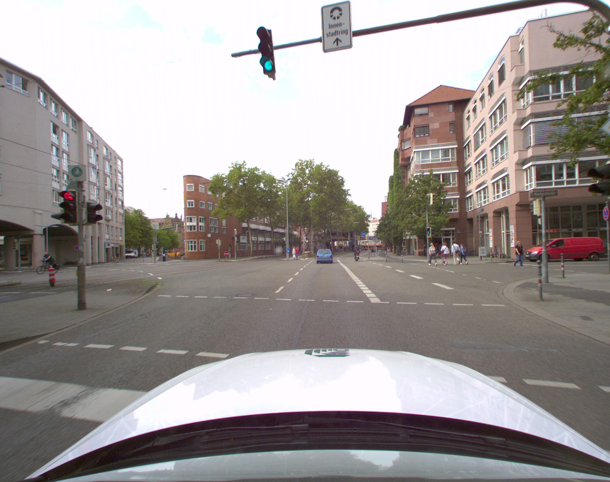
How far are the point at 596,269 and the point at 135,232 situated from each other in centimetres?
7868

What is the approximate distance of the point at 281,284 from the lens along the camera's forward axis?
1131 cm

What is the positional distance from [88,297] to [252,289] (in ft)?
16.5

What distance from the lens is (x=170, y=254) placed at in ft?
240

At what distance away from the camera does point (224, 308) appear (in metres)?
6.95

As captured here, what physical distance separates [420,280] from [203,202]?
187 feet

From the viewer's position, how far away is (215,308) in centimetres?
706

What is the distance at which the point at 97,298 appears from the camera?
908 cm

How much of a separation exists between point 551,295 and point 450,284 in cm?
306

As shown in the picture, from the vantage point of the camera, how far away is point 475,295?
7.69m

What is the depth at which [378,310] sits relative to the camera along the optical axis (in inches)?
247

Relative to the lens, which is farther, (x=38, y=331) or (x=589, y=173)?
(x=38, y=331)

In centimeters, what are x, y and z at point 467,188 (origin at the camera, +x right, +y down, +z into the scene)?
(2259, -718, 3646)

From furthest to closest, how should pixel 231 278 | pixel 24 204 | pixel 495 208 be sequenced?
1. pixel 24 204
2. pixel 495 208
3. pixel 231 278

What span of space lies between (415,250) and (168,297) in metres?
39.2

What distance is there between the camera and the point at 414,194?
109 ft

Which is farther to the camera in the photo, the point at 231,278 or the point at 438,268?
the point at 438,268

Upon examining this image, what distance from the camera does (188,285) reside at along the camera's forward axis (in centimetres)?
1169

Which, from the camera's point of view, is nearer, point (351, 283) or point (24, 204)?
point (351, 283)

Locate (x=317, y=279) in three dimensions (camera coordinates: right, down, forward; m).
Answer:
(0.60, 1.77, 12.62)

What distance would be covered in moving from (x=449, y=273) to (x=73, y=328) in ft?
46.5

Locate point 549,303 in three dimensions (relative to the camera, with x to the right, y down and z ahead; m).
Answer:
(6.02, 1.51, 6.26)

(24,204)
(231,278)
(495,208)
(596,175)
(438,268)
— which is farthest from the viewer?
(24,204)
